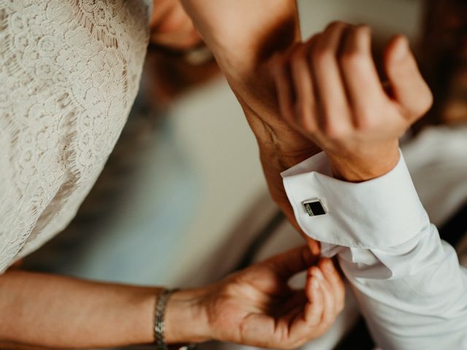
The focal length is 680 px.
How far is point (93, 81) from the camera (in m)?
0.58
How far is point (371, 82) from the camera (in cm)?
45.7
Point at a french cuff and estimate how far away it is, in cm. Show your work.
Pixel: (354, 205)
Edge pixels: (286, 192), (427, 219)
Size in the image = √((427 − 286)² + (219 − 192)²) = 144 px
Actual size ≈ 12.0 cm
Depth = focal length × actual size / size in the image = 680 × 12.0 / 144 = 56.7 cm
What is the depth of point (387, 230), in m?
0.56
